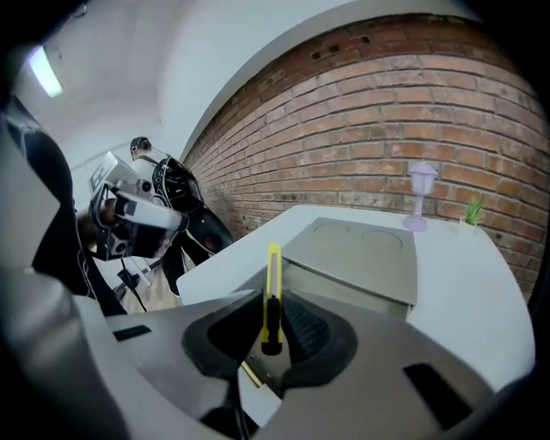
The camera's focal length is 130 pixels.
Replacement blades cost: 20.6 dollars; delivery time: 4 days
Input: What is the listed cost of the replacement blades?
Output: 20.6 dollars
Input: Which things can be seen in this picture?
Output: Yellow utility knife, gripper, white table, grey box or tray, purple lantern, small plant, person, brick wall
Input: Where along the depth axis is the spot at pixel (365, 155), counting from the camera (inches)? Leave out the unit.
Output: 14.1
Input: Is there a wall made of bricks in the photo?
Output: Yes, there is.
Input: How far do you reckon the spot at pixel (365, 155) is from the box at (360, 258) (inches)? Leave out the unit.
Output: 14.4
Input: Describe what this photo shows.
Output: A gripper holds a yellow utility knife near a white table with a grey container, a light purple lantern and a small green plant, with a brick wall behind and a person off to the left.
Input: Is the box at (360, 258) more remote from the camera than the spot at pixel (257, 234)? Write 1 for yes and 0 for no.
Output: 0
